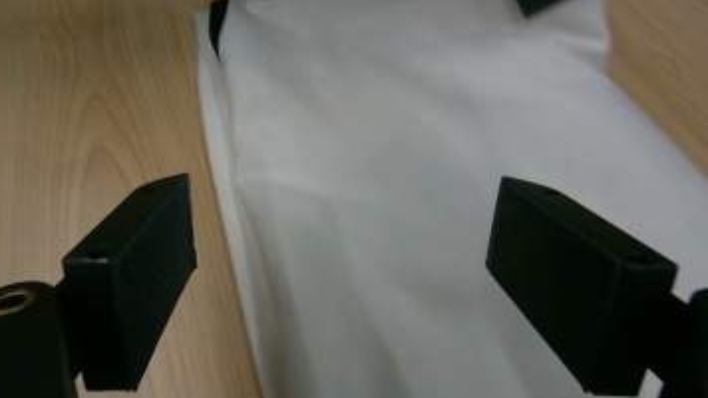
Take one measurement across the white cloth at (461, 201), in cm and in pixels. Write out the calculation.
Real size ≈ 19.1 cm
Edge pixels: (229, 245), (686, 159)
Size in the image = sqrt((686 - 229)^2 + (245 - 159)^2) = 465 px
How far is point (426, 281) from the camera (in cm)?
15.9
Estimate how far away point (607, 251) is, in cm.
6.6
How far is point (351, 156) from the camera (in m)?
0.185
